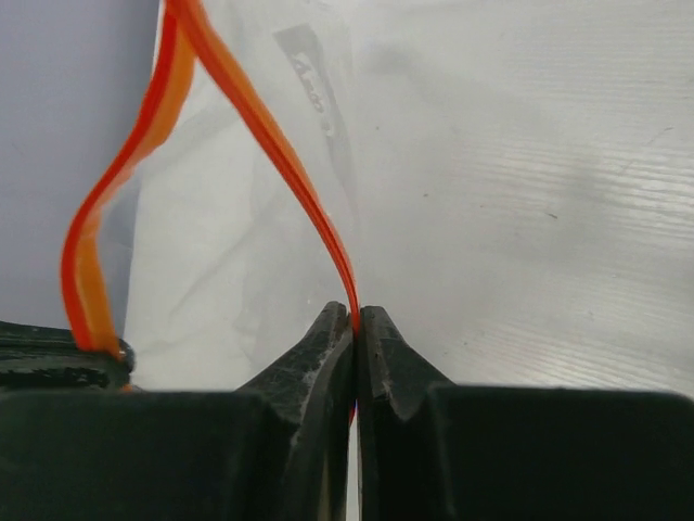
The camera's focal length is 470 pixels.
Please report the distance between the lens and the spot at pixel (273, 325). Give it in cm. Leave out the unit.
45
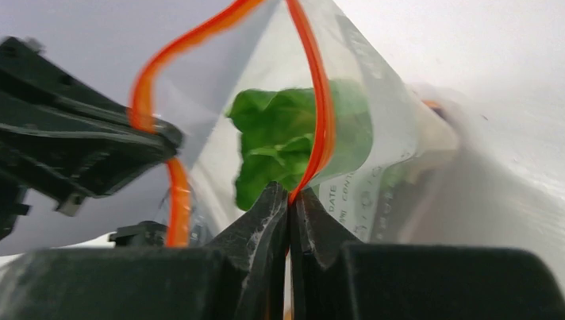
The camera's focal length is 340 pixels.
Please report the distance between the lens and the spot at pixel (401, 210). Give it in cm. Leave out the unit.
34
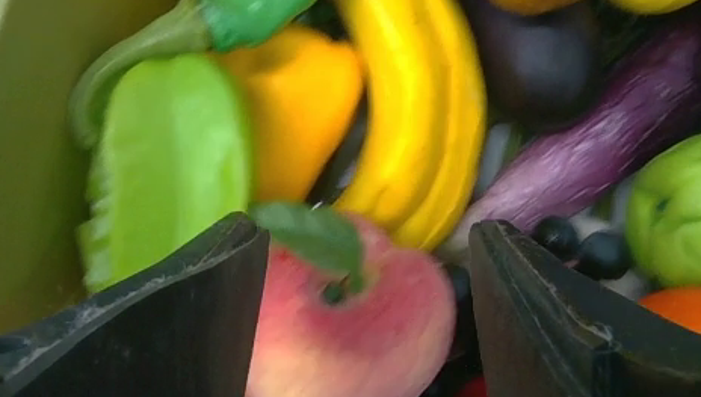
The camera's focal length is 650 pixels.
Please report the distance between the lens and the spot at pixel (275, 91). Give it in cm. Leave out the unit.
22
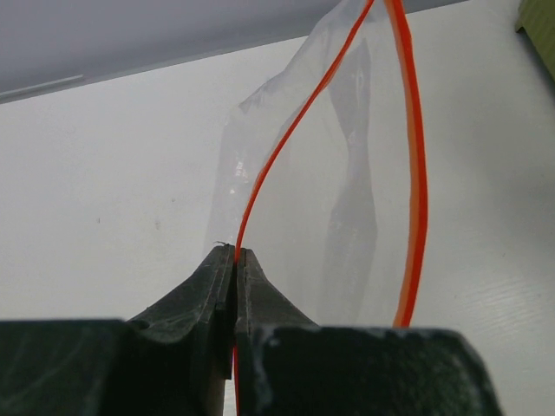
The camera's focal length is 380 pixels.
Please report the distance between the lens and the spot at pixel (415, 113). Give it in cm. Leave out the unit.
50
